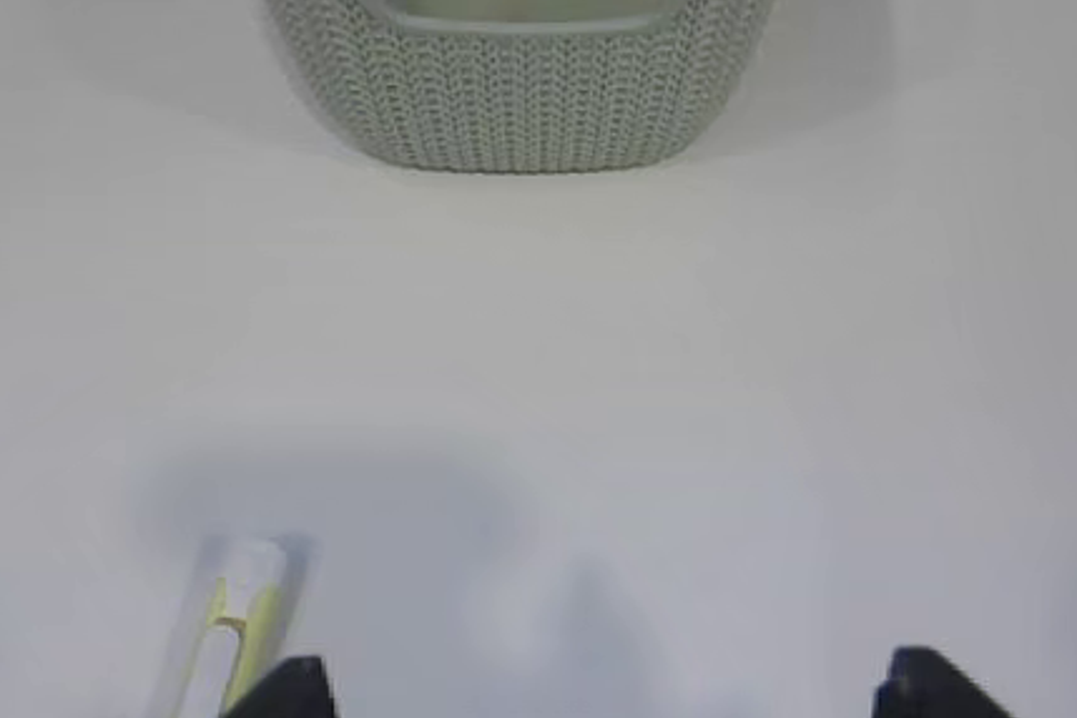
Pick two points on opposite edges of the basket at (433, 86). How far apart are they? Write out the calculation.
True size ~ 13.0 cm
Edge pixels: (277, 23), (761, 23)
Size in the image = 761 - 277 = 484 px
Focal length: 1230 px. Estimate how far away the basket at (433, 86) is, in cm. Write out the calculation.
Depth = focal length * true size / size in the image = 1230 * 13.0 / 484 = 33.0 cm
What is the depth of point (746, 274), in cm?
37.4
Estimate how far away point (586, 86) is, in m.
0.34
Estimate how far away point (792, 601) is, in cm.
32.8
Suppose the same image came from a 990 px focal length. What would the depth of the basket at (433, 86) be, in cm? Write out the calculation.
Depth = focal length * true size / size in the image = 990 * 13.0 / 484 = 26.6 cm
